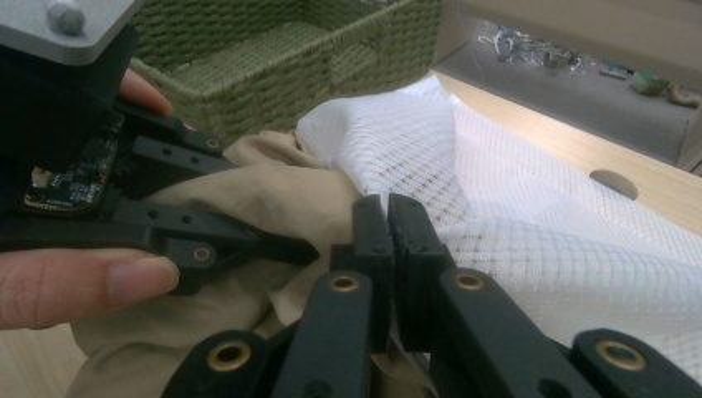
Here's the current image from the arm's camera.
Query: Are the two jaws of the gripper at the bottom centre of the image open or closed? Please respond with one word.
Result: Closed
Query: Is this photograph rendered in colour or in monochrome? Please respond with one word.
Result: Colour
Query: I need to know which of the empty green woven basket @ 274,67 and the tan cloth @ 274,191 is farther from the camera.
Result: The empty green woven basket
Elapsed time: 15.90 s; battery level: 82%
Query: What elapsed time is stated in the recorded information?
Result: The stated elapsed time is 15.90 s.
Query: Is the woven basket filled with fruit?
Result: No, it is not.
